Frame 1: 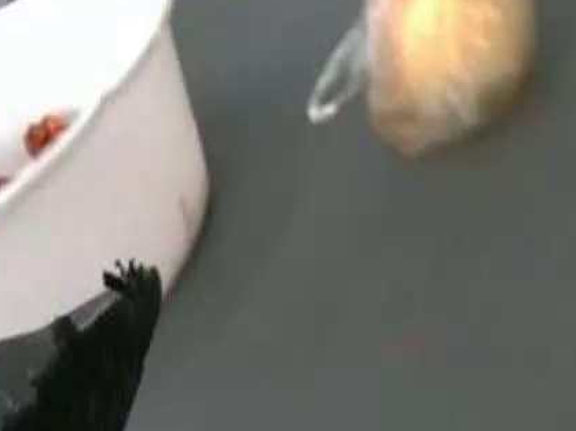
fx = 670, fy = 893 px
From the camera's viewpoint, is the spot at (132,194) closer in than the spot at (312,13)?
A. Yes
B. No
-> A
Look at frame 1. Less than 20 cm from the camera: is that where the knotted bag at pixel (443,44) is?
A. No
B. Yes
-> A
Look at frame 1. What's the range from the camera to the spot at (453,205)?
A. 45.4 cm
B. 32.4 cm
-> B
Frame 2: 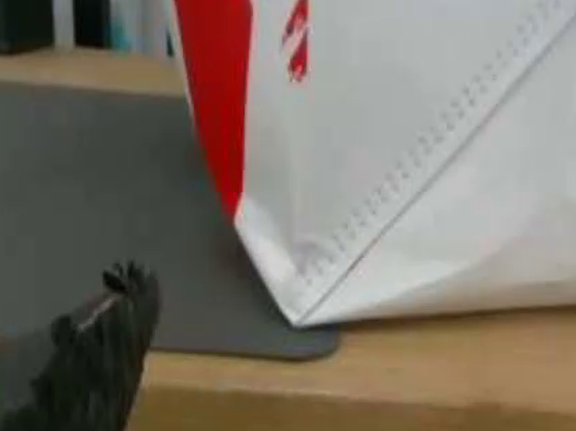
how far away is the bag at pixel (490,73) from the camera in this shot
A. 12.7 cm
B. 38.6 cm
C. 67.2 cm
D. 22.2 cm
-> D
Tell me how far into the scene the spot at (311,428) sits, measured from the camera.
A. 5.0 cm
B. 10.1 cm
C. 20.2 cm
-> C
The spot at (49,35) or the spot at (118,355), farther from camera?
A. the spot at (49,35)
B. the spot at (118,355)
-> A
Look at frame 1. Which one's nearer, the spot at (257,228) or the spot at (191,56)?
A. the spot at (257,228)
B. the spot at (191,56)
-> A
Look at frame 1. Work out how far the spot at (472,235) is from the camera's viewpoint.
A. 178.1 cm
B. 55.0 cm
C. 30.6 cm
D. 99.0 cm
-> C
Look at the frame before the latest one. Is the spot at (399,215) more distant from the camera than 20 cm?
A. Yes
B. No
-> A
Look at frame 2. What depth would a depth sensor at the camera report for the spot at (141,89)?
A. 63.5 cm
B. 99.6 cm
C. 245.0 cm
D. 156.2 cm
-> A
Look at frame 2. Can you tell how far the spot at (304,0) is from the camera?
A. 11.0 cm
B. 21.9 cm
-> B
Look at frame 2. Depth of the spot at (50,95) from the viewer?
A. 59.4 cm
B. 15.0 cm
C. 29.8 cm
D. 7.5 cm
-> A
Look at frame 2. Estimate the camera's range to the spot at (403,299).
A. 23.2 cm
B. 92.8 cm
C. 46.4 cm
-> A
